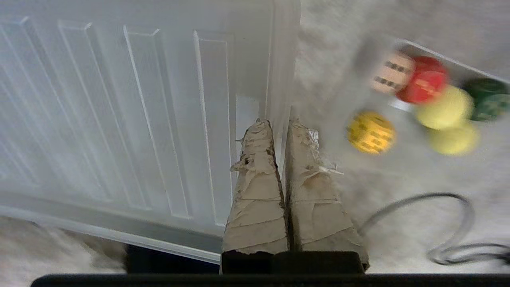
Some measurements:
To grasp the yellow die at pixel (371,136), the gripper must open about 6.5 cm.
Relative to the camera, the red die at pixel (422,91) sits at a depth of 33.0 cm.
